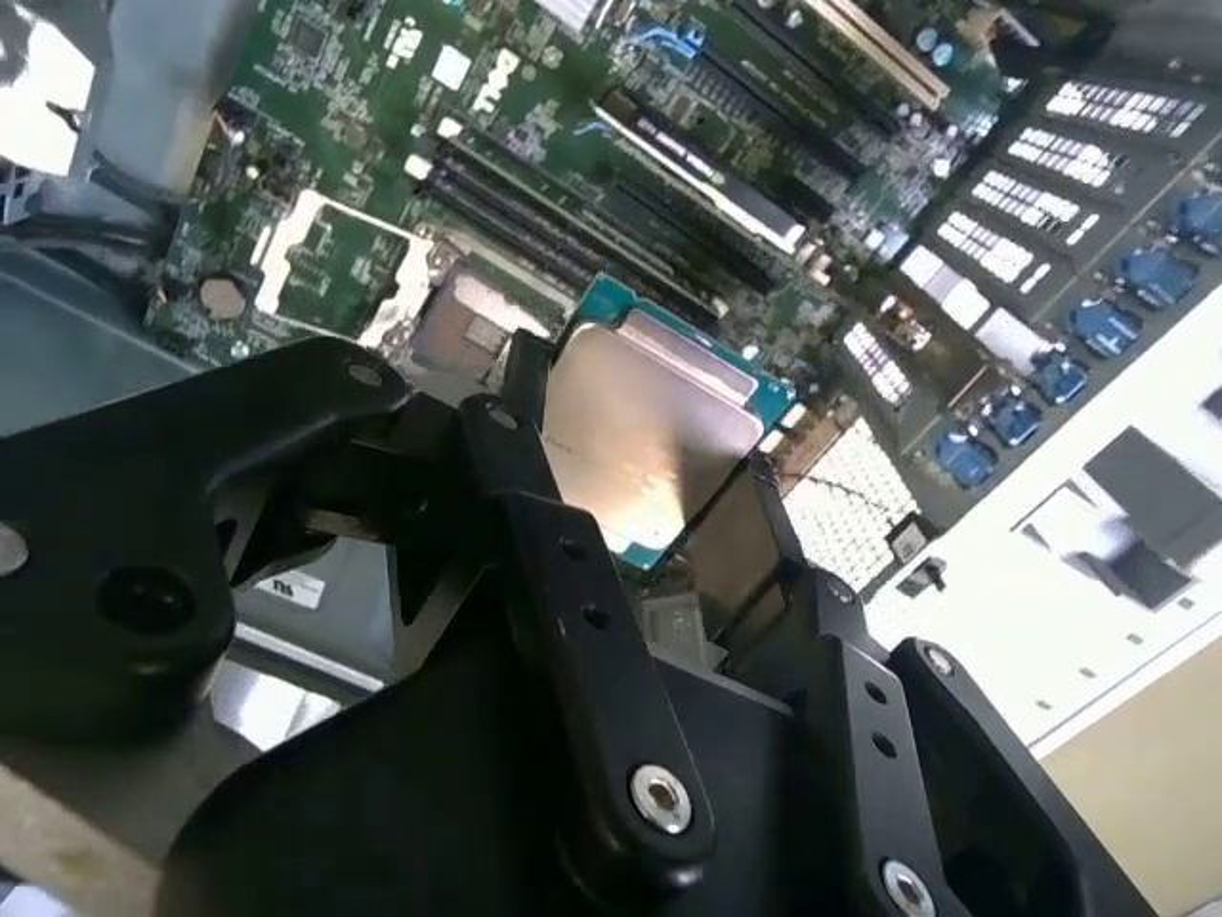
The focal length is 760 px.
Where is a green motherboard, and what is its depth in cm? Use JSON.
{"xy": [346, 191], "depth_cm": 33.6}
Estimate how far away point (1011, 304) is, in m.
0.27
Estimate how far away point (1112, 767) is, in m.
1.94
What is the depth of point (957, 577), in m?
0.26
